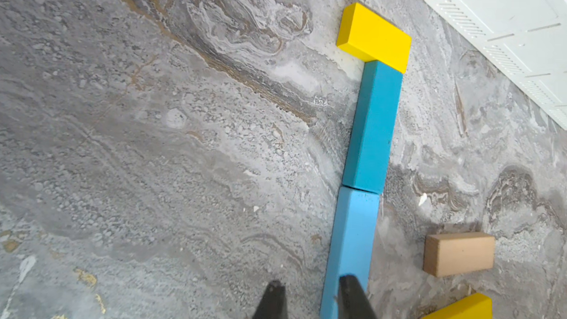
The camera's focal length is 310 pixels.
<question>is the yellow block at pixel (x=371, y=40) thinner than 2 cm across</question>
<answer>No.</answer>
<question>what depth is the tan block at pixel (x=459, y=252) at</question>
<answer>About 27.8 cm.</answer>
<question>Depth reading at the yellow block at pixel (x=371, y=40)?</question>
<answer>About 22.5 cm.</answer>
